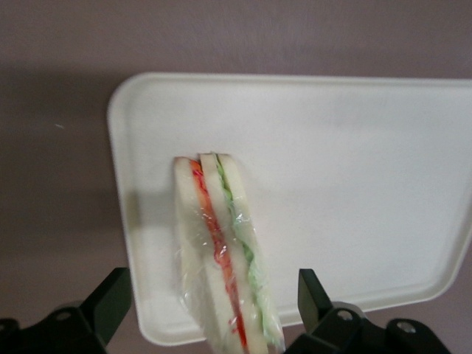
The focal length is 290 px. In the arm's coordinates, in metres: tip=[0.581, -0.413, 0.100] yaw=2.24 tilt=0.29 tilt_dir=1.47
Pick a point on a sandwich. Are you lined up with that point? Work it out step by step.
Sandwich: at (221, 259)
Where the gripper would land: (207, 232)
Offset right in the image ≈ 0.007 m
Offset up in the image ≈ -0.015 m
Image right, in the arm's axes = (cos(yaw), sin(yaw)) = (cos(2.24), sin(2.24)) = (-0.620, 0.784)
Image up, in the arm's axes = (-sin(yaw), cos(yaw)) = (-0.784, -0.620)
Move = offset right * image right + offset up * image up = 0.007 * (-0.620, 0.784) + (-0.015) * (-0.784, -0.620) = (0.007, 0.015) m
Goal = tip + move = (0.581, -0.413) + (0.007, 0.015) = (0.588, -0.398) m
Length of the move = sqrt(0.007^2 + 0.015^2) = 0.017 m
Lined up (within 0.02 m)? 0.017 < 0.02, so yes
